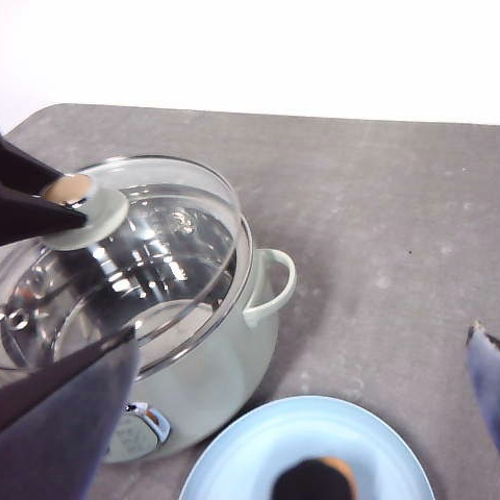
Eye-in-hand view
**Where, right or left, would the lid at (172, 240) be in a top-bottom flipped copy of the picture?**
left

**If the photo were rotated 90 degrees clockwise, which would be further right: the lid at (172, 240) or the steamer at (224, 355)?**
the lid

